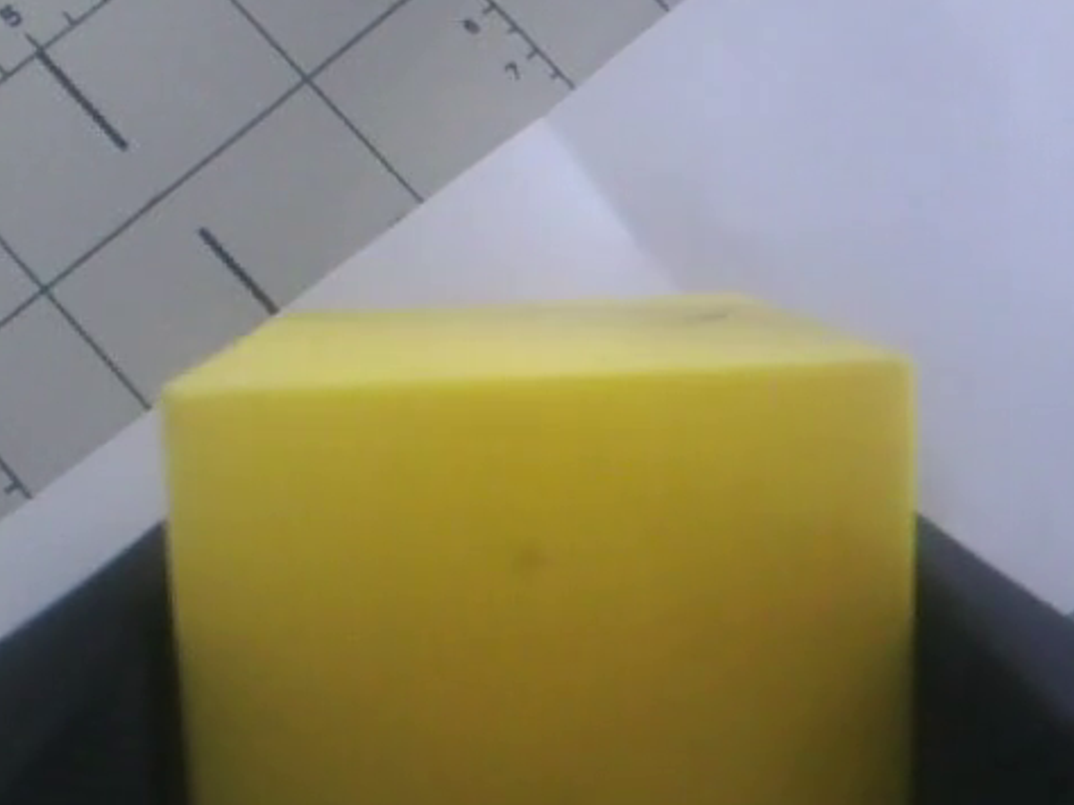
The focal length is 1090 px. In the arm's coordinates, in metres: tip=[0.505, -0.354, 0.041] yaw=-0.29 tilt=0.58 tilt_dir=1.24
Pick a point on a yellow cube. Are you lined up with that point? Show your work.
Yellow cube: at (544, 583)
Spot straight below the gripper: (523, 614)
Offset right in the picture ≈ -0.001 m
Offset up in the picture ≈ 0.002 m
Picture right, in the arm's axes = (cos(yaw), sin(yaw)) = (cos(-0.29), sin(-0.29)) = (0.958, -0.286)
Picture up, in the arm's axes = (-sin(yaw), cos(yaw)) = (0.286, 0.958)
Move = offset right · picture right + offset up · picture up = -0.001 · (0.958, -0.286) + 0.002 · (0.286, 0.958) = (0.000, 0.002) m
Target = tip + move = (0.505, -0.354) + (0.000, 0.002) = (0.505, -0.352) m
Distance to move = √(0.000² + 0.002²) = 0.002 m
Lined up (within 0.02 m)? 0.002 < 0.02, so yes
